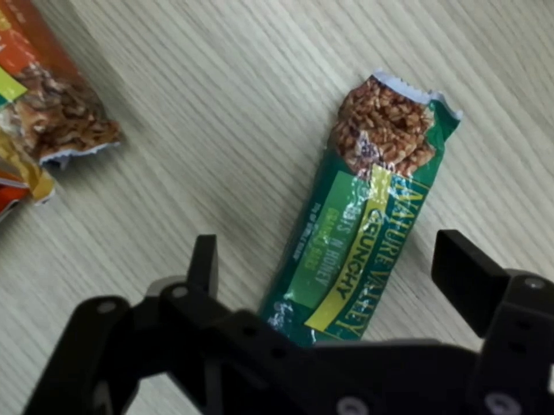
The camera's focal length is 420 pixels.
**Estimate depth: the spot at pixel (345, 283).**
I'd say 16.2 centimeters.

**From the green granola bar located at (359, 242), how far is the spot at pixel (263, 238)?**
About 4.4 centimeters, straight-line.

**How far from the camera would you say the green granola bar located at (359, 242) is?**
About 16.0 centimeters from the camera.

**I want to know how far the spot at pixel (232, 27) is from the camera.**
It's 17.3 centimeters away.

